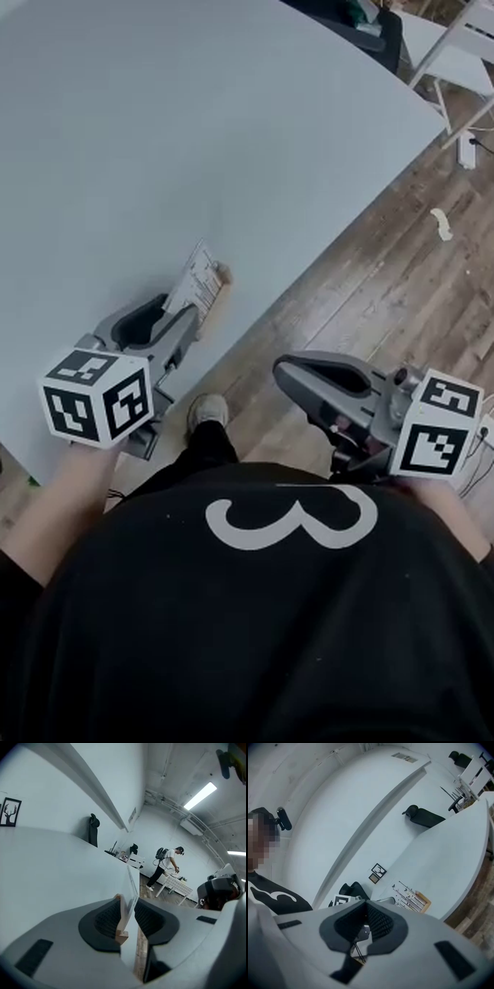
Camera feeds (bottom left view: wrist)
### Along the viewing direction, how far away is the surface at [175, 845] in feet?
8.1

### Tell me the distance from the camera to the surface at [133, 801]. [feet]
4.9

### Tell me the distance from the camera to the surface at [120, 830]. [feet]
7.1

### Is the surface at [179, 814] nearer the camera than the surface at [102, 879], or is it the reverse?
surface at [102, 879]

### Depth reading at the surface at [139, 861] in feet?
4.4

